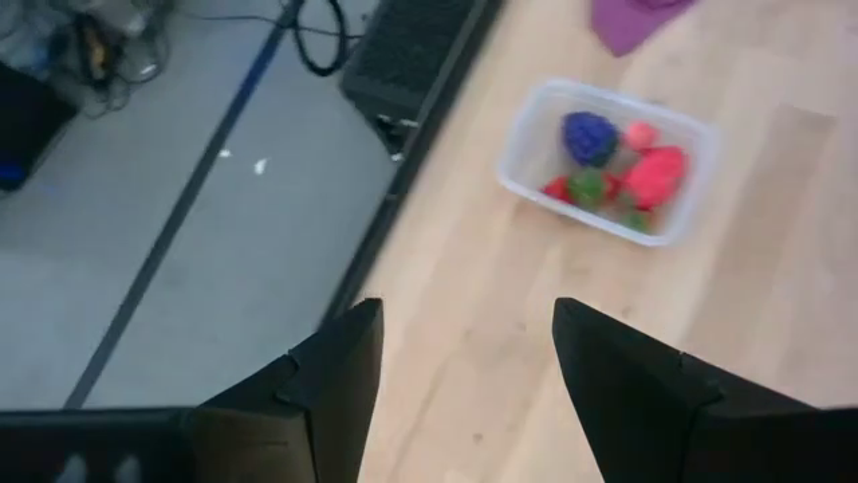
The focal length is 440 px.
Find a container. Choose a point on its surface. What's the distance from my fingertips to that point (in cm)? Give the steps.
Where the fingertips would meet: pixel (472, 321), depth ≈ 11.0 cm
Container: pixel (538, 161), depth ≈ 45.6 cm
Ahead = object depth − fingertip depth = 45.6 − 11.0 = 34.6 cm
Right of the fingertips ≈ 10.1 cm
Down from the fingertips ≈ -10.8 cm
Straight-line distance = √(ahead² + right² + down²) = √(34.6² + 10.1² + (-10.8)²) = 37.6 cm
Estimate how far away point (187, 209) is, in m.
1.633
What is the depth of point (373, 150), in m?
1.483
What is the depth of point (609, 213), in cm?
41.5
